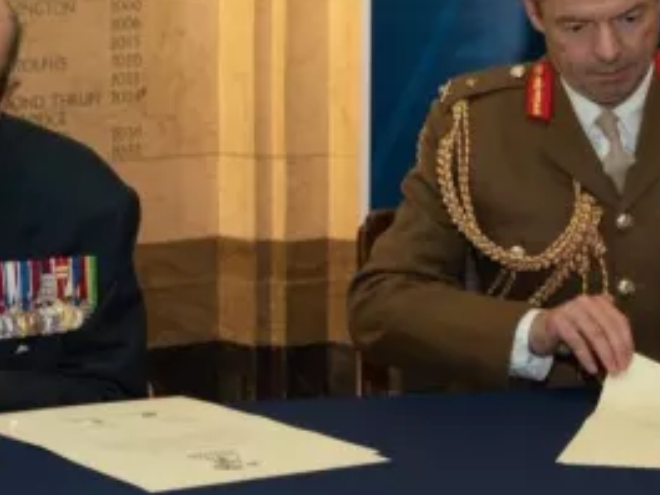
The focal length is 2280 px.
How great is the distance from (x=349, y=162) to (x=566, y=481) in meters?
3.76

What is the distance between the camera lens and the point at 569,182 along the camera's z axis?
10.6ft

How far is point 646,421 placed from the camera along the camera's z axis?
2.75 m

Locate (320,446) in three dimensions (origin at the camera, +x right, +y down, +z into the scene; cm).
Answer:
(-1, 23, 264)

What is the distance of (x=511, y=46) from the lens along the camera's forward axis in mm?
4698

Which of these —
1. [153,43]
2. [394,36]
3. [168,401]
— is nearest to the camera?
[168,401]

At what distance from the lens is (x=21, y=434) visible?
2.67 m

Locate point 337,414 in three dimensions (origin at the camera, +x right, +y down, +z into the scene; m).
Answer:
(0.01, 0.21, 2.83)

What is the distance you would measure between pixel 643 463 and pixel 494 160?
810 millimetres

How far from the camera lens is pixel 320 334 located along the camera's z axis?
6.27m

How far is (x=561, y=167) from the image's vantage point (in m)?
3.23

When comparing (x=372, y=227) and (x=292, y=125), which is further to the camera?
(x=292, y=125)

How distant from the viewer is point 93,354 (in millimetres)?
3046

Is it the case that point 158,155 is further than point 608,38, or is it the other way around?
point 158,155

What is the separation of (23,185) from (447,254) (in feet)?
2.00

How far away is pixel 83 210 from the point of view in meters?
3.10

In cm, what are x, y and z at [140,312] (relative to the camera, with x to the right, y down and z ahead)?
(-26, 9, 314)

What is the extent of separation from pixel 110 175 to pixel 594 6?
701mm

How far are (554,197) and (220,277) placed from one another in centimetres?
317

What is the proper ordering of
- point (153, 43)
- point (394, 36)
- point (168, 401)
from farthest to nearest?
point (153, 43), point (394, 36), point (168, 401)

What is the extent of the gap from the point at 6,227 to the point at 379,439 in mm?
655

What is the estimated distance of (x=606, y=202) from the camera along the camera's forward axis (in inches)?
127
